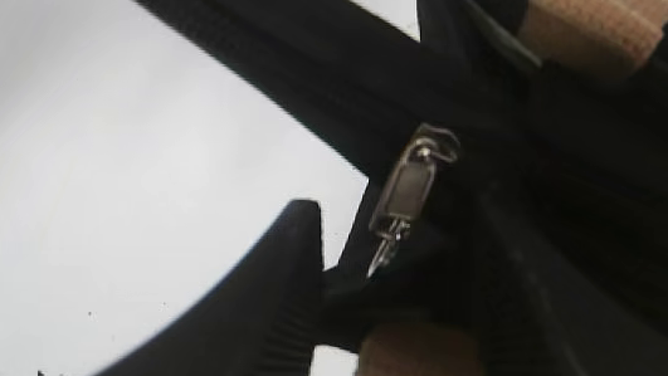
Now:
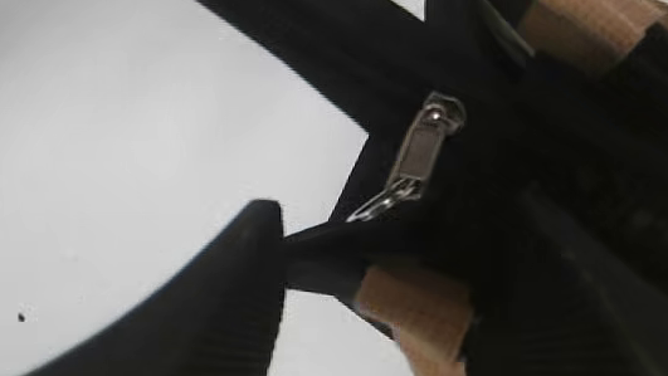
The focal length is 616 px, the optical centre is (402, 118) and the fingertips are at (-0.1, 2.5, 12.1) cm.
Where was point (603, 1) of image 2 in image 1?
out of view
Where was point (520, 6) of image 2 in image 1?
[517, 14]
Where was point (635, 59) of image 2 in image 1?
[656, 64]
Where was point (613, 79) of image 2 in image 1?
[632, 87]
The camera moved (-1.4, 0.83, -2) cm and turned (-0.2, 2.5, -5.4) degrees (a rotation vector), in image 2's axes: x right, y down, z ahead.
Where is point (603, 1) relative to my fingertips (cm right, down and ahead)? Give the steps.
Match in image 1: out of view, so can't triangulate
Depth by eye ≈ 14.4 cm
Right of the camera = (x - centre x) · depth / focal length = (603 - 402) · 14.4 / 616 = 4.7 cm
Down from the camera = (y - centre y) · depth / focal length = (1 - 118) · 14.4 / 616 = -2.7 cm
From the fingertips = (right, down, depth) - fingertips = (4.7, -2.7, 14.4) - (-0.1, 2.5, 12.1) = (4.8, -5.2, 2.3) cm
Between the fingers? no
